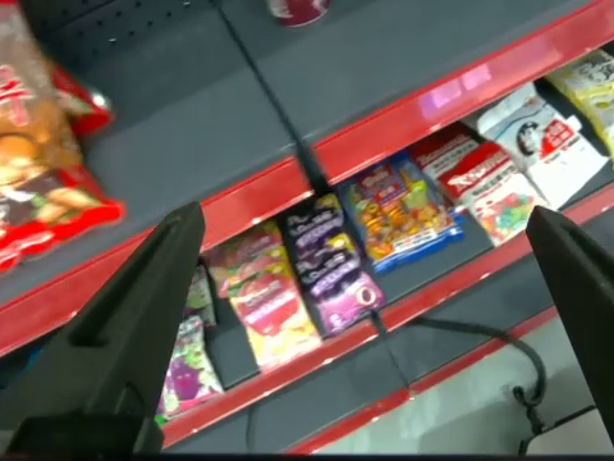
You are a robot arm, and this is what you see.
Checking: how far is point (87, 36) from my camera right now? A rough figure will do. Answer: 522 mm
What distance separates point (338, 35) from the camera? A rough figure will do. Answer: 428 mm
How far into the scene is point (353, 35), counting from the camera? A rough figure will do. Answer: 420 mm
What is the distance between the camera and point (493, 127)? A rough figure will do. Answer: 754 mm
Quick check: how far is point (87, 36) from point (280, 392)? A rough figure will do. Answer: 855 mm
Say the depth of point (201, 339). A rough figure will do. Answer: 731 mm
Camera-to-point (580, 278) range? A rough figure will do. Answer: 92 mm
